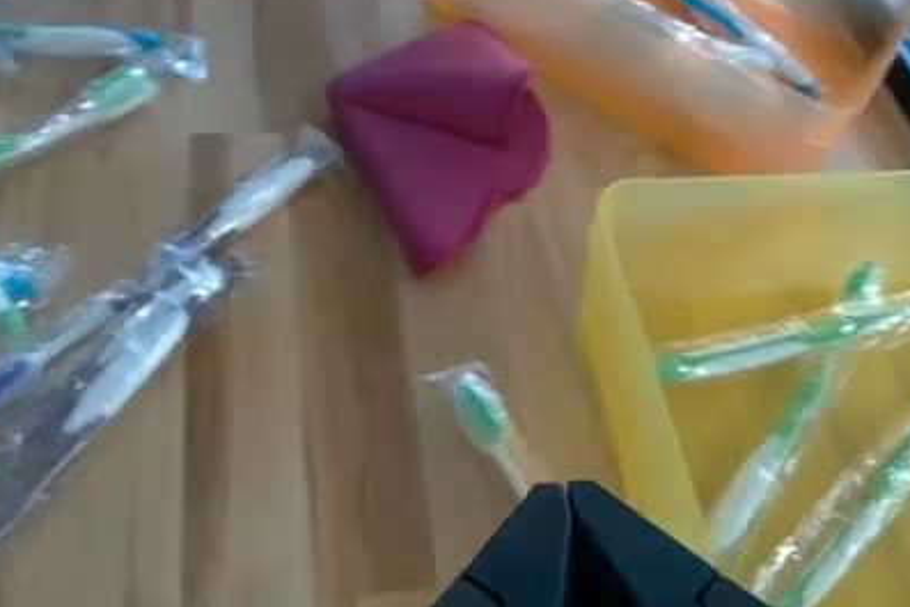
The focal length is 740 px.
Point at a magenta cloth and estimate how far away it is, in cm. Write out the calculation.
Pixel: (436, 106)
Edge pixels: (367, 184), (531, 92)
Size in the image = sqrt((531 - 367)**2 + (184 - 92)**2) = 188 px
Real size ~ 9.4 cm
Depth = focal length * real size / size in the image = 740 * 9.4 / 188 = 37.0 cm
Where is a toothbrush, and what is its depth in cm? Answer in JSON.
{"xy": [482, 415], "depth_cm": 28.4}
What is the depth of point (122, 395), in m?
0.272
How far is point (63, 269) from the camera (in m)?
0.303
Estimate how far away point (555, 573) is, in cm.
7.4
